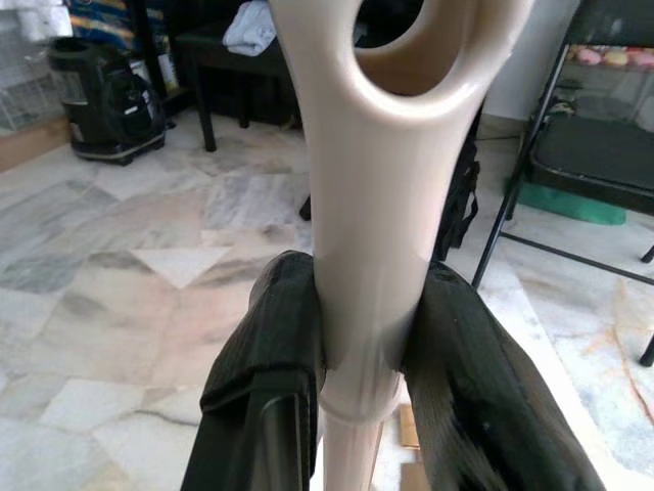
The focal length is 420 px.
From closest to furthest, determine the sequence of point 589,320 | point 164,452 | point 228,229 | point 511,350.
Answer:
point 511,350 → point 164,452 → point 589,320 → point 228,229

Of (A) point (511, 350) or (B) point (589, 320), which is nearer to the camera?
(A) point (511, 350)

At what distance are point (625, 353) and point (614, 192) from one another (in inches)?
15.62

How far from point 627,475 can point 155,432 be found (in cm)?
86.9

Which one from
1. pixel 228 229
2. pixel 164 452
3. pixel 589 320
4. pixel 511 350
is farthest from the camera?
pixel 228 229

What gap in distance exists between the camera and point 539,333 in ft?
3.130

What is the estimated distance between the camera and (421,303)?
0.261ft

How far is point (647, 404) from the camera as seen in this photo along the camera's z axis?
834 mm

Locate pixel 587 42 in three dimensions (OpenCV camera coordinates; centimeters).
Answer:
(56.8, -43.8, 89.5)

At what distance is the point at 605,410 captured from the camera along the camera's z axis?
822 millimetres

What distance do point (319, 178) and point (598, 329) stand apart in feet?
3.718

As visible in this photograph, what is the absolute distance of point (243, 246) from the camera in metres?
1.168

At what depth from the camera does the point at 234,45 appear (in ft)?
4.015

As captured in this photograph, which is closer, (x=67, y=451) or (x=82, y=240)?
(x=67, y=451)

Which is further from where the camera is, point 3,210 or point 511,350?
point 3,210

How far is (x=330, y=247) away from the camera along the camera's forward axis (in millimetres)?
69

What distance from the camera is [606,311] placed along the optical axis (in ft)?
3.323

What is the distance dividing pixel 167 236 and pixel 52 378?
47.0 cm

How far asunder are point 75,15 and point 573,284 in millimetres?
1753

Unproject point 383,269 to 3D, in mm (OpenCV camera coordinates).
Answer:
(9, 5, 68)

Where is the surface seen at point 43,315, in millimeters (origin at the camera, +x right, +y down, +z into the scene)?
(-676, 174, 968)

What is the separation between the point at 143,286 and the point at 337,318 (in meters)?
1.077

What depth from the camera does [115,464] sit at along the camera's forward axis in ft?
2.387
